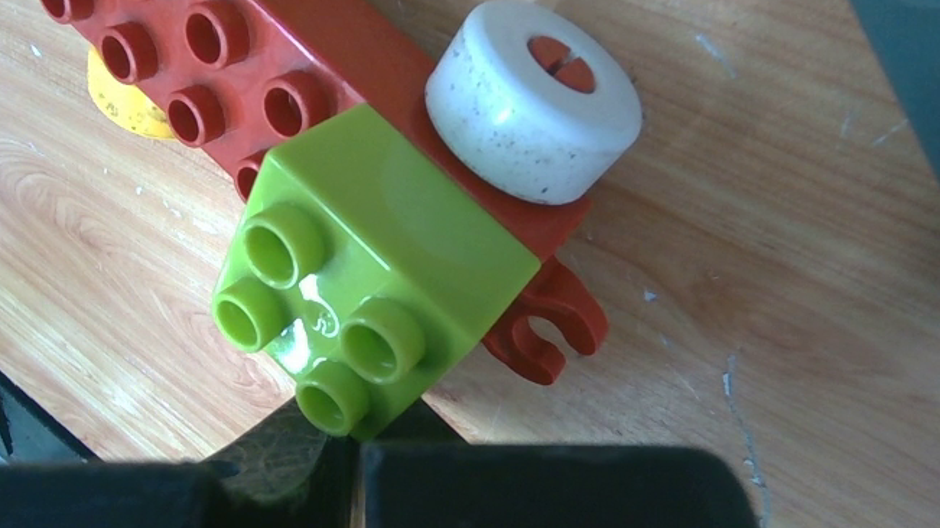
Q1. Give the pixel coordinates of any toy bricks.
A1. (366,274)

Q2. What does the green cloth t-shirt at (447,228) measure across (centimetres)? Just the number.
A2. Not found

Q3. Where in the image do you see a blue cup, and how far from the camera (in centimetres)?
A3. No blue cup in view

